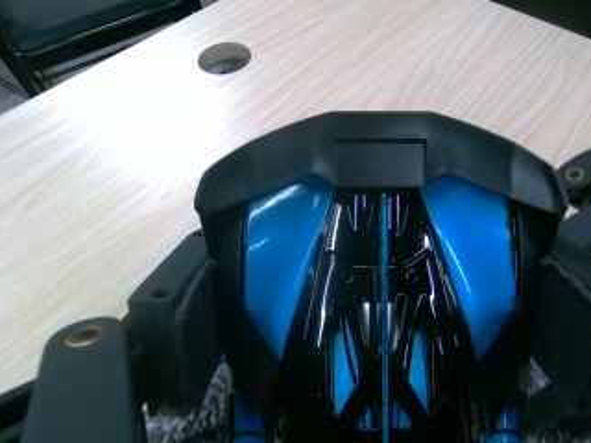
<question>From where this photo was taken, how far away is the spot at pixel <398, 379>?
a: 0.07 m
b: 0.04 m
c: 0.01 m
d: 0.02 m</question>
<answer>a</answer>
<question>What distance is the blue-and-black toy car @ <373, 277> from the camera at?
a: 0.04 m
b: 0.14 m
c: 0.07 m
d: 0.02 m</question>
<answer>c</answer>
<question>the depth at the spot at pixel <582, 54>?
a: 0.35 m
b: 0.17 m</question>
<answer>a</answer>
<question>At what distance from the camera does the spot at pixel <102, 283> appear?
a: 0.93 m
b: 0.49 m
c: 0.14 m
d: 0.26 m</question>
<answer>d</answer>
